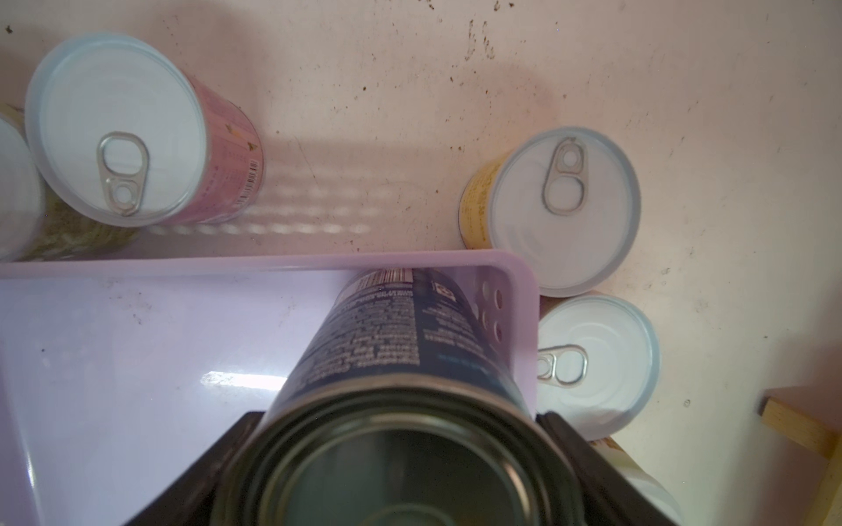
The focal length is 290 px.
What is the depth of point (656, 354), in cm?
15.5
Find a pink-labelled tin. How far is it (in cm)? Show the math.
Location: (147, 150)
Edge pixels: (88, 216), (186, 75)
Size in pixels = √((186 − 88)² + (216 − 75)²) = 172 px
True size ≈ 7.5 cm
Depth = focal length × true size / size in pixels = 290 × 7.5 / 172 = 12.6 cm
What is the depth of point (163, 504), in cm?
6.6
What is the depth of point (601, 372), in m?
0.156
